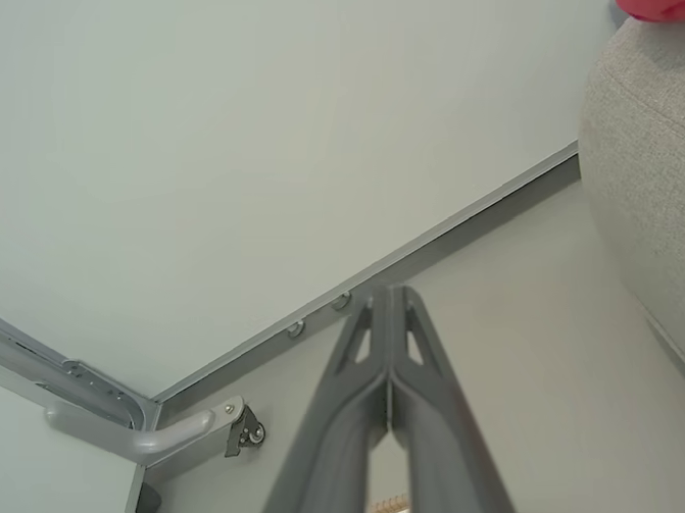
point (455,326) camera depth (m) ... 0.703
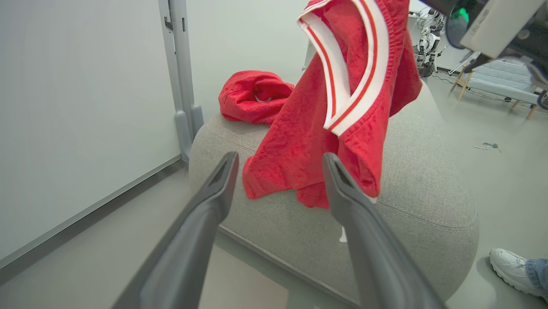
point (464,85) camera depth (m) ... 1.946
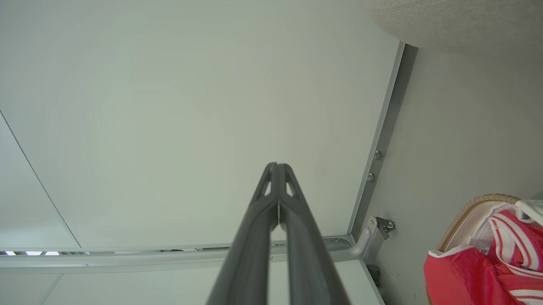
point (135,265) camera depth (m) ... 0.755
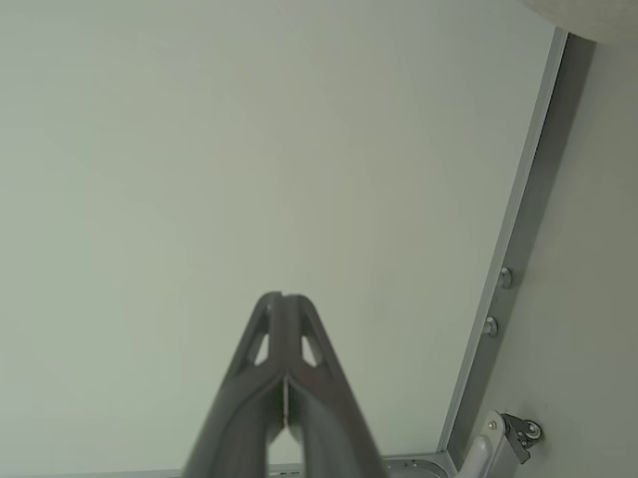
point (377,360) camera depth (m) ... 0.821
